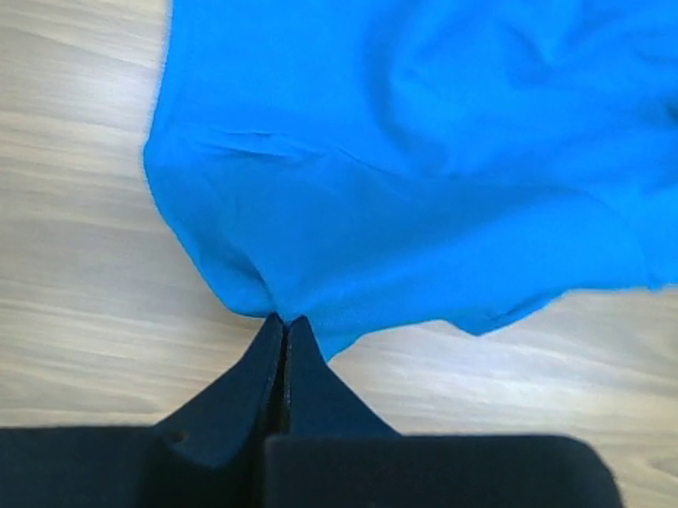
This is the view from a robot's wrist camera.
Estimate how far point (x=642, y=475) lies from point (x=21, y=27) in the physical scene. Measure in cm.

~36.3 cm

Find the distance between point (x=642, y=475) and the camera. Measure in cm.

~30.2 cm

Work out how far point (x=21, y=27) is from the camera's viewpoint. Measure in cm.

~22.9 cm

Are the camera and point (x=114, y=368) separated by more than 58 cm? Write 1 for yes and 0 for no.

0

